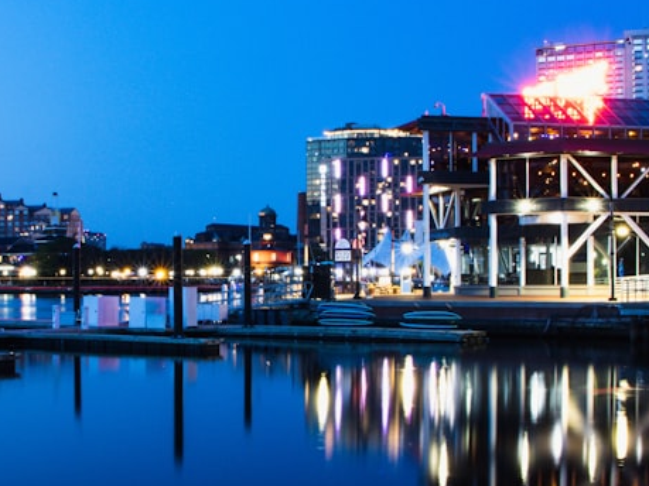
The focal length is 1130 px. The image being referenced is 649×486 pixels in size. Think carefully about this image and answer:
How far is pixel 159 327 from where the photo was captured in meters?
49.2

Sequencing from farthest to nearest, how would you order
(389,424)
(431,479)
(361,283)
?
(361,283), (389,424), (431,479)

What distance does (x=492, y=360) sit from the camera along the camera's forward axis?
1609 inches

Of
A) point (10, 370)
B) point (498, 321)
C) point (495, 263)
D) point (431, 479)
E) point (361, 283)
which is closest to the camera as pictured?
point (431, 479)

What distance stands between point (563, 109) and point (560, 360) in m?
26.4

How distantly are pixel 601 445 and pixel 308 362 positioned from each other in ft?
65.3

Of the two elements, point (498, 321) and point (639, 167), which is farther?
point (639, 167)

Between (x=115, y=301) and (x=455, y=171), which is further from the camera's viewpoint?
(x=455, y=171)

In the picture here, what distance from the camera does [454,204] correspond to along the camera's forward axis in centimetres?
6353

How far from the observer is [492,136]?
64121 millimetres

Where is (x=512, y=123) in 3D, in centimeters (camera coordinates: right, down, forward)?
(1003, -638, 6239)

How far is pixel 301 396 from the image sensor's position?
31.9 metres

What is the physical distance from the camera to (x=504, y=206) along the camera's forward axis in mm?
57457

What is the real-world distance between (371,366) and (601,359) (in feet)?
27.4

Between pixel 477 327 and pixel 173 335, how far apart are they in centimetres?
1316

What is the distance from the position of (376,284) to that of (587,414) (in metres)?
43.5

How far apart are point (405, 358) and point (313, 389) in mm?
9645

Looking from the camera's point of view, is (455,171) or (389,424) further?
(455,171)

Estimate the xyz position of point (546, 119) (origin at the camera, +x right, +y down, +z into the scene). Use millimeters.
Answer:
(11908, -6645, 62912)

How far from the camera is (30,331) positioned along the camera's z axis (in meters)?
46.4

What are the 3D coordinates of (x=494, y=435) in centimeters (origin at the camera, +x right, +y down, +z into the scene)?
(355, 407, 2412)

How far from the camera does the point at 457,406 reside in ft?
95.5

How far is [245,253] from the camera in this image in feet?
179
